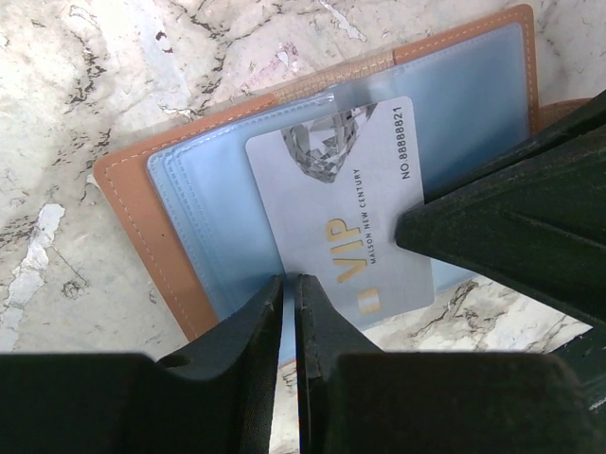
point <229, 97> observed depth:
12.9 centimeters
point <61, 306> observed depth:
13.5 centimeters
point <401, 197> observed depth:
14.4 centimeters
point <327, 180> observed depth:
13.7 centimeters
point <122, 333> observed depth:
14.5 centimeters
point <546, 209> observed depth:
11.9 centimeters
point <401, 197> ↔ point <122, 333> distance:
11.0 centimeters
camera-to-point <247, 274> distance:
14.5 centimeters
